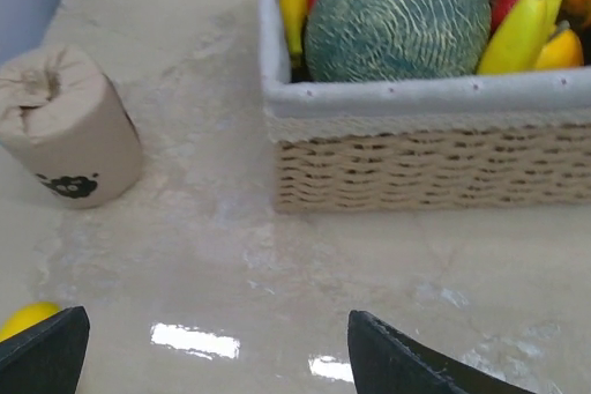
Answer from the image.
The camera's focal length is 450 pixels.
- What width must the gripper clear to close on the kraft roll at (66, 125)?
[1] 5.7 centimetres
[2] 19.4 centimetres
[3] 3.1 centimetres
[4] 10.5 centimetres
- [4]
